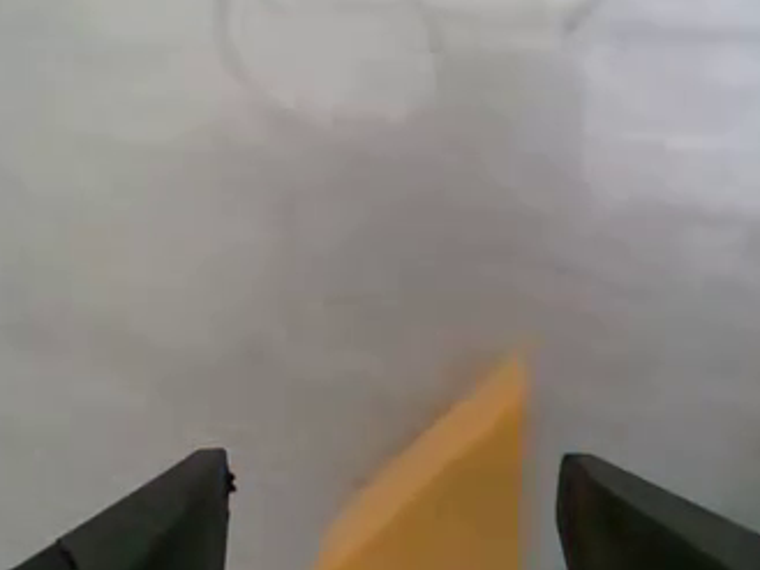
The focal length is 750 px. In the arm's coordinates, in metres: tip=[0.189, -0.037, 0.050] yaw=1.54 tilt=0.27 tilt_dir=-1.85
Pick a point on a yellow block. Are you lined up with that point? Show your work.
Yellow block: at (421, 541)
Going straight down, the gripper lands at: (449, 362)
Offset right in the picture ≈ 0.001 m
Offset up in the picture ≈ -0.025 m
Picture right, in the arm's axes = (cos(yaw), sin(yaw)) = (cos(1.54), sin(1.54)) = (0.031, 1.000)
Picture up, in the arm's axes = (-sin(yaw), cos(yaw)) = (-1.000, 0.031)
Move = offset right * picture right + offset up * picture up = 0.001 * (0.031, 1.000) + (-0.025) * (-1.000, 0.031) = (0.025, 0.000) m
Target = tip + move = (0.189, -0.037) + (0.025, 0.000) = (0.214, -0.037) m
Distance to move = sqrt(0.025^2 + 0.000^2) = 0.025 m
Lined up (within 0.02 m)? 0.025 >= 0.02, so no
